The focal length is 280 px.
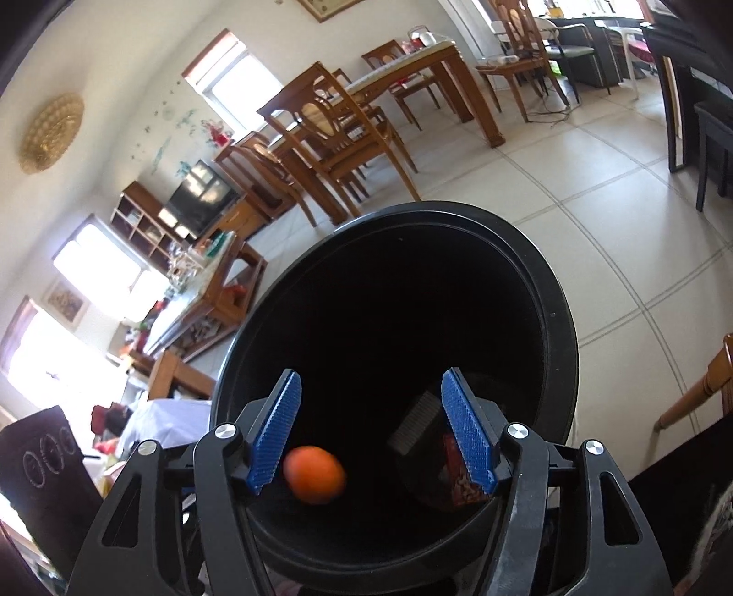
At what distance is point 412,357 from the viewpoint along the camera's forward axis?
0.941 ft

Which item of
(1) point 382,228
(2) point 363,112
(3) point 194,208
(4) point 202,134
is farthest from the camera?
(3) point 194,208

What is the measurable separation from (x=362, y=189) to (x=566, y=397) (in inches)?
84.27

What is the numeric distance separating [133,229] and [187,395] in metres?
3.754

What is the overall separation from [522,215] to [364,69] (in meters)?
2.635

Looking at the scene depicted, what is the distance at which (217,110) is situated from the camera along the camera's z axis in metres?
2.486

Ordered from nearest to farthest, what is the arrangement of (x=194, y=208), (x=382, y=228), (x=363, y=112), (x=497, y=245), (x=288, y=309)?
(x=497, y=245) < (x=382, y=228) < (x=288, y=309) < (x=363, y=112) < (x=194, y=208)

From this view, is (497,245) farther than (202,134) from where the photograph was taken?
No

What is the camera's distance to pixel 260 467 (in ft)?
0.226

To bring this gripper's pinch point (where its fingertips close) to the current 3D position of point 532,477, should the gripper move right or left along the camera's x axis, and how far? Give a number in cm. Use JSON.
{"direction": "right", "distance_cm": 3.9}

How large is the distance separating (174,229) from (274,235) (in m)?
1.991

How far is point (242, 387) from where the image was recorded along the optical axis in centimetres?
25.1

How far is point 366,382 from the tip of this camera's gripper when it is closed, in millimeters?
174

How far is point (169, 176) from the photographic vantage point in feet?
9.834

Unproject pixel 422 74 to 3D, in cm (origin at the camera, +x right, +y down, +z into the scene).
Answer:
(52.5, -224.2, 201.7)

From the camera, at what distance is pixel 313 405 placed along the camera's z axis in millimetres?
275

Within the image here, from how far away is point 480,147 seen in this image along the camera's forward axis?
162.3cm

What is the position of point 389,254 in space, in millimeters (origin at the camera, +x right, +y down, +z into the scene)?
(19, -47, 245)

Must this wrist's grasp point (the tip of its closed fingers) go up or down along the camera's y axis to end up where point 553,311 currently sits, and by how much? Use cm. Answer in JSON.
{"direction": "up", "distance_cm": 3.5}

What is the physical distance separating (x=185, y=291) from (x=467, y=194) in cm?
227.6

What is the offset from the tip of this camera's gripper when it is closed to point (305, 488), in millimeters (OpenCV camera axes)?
(-42, 82, 28)

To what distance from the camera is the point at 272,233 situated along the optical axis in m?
2.869

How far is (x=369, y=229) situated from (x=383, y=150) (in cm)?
140.4

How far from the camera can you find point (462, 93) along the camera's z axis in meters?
1.346

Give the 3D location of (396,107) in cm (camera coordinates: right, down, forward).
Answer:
(31.6, -222.9, 258.5)

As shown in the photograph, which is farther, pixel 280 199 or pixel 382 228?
pixel 280 199

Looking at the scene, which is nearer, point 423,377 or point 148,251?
point 423,377
